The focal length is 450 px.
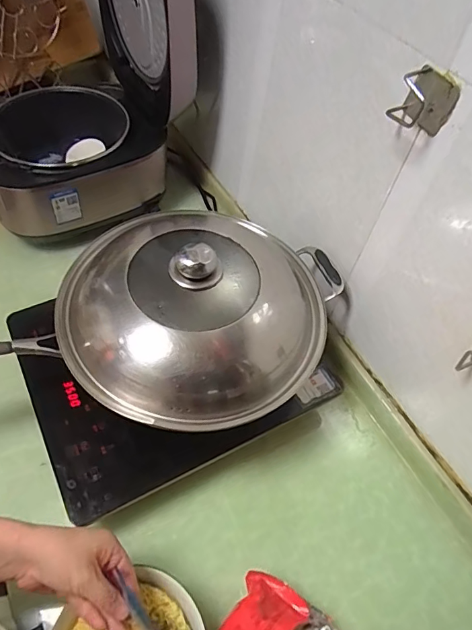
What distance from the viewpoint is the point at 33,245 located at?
809 millimetres

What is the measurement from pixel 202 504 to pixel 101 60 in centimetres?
111.2

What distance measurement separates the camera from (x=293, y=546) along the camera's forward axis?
1.902 feet

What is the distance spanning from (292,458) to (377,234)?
1.054 ft

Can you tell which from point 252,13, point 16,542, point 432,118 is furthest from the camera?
point 252,13

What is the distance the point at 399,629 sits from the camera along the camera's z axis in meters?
0.541

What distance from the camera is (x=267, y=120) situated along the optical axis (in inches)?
29.13

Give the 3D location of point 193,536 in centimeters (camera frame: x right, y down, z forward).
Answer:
(-5.5, 27.5, 57.5)

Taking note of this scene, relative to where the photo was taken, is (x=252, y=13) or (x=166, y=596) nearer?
(x=166, y=596)

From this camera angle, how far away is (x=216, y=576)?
0.556 m

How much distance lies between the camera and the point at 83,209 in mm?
754

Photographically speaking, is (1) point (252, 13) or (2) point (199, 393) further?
(1) point (252, 13)

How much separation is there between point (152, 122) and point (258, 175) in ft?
0.686

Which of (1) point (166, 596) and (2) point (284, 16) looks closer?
(1) point (166, 596)

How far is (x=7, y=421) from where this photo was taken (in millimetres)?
627

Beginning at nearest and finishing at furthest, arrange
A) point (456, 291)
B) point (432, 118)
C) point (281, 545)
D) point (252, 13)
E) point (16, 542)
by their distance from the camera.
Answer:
point (16, 542)
point (432, 118)
point (456, 291)
point (281, 545)
point (252, 13)

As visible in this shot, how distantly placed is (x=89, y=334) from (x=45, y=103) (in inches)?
19.09

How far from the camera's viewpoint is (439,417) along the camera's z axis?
594mm

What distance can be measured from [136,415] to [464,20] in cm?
47.6

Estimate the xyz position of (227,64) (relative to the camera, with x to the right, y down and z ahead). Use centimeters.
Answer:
(-1.6, -43.4, 77.3)

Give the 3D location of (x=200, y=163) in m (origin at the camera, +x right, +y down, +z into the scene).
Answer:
(-0.083, -0.344, 1.010)

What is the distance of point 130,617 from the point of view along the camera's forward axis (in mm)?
411

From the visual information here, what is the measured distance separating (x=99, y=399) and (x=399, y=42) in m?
0.481
